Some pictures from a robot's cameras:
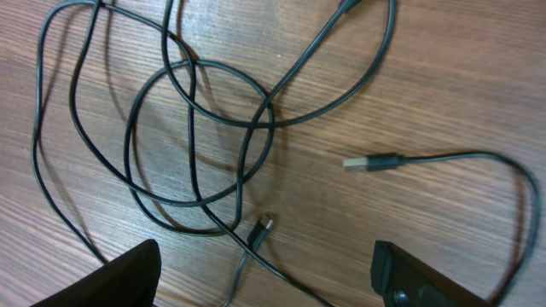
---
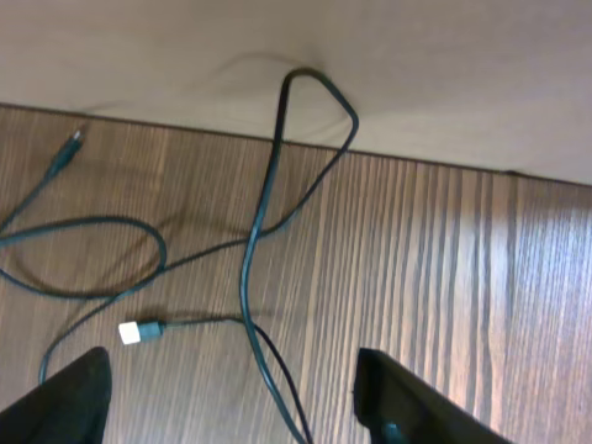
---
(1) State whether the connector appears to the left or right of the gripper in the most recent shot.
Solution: left
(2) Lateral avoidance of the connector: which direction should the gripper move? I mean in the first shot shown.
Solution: left
